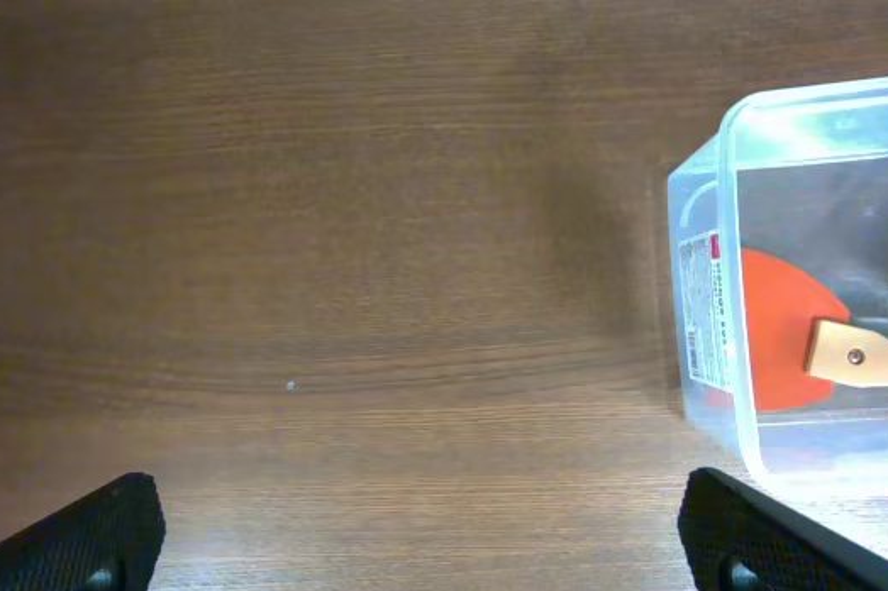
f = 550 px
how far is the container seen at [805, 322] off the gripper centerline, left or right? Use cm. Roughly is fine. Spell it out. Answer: Right by twenty-three centimetres
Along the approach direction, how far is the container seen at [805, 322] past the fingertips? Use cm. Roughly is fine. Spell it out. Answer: Twenty-two centimetres
